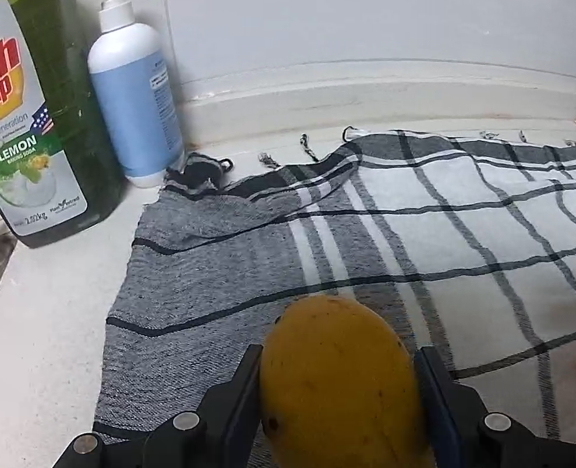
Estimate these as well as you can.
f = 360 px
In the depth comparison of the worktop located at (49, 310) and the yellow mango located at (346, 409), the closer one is the yellow mango.
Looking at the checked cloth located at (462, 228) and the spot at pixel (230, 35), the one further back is the spot at pixel (230, 35).
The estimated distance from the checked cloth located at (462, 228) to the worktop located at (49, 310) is 0.289 m.
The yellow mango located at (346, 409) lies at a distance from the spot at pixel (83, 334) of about 0.178 m.
